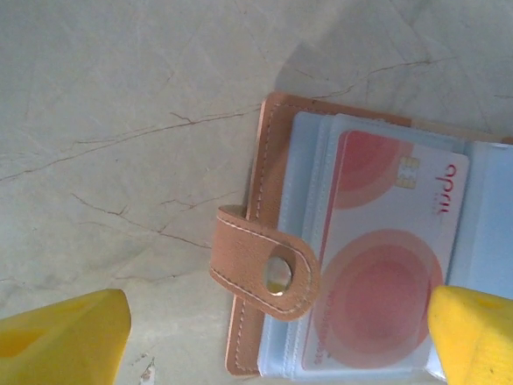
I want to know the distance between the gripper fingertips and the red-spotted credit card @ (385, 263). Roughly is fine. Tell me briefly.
From the end effector fingertips to the red-spotted credit card @ (385, 263) it is 2 inches.
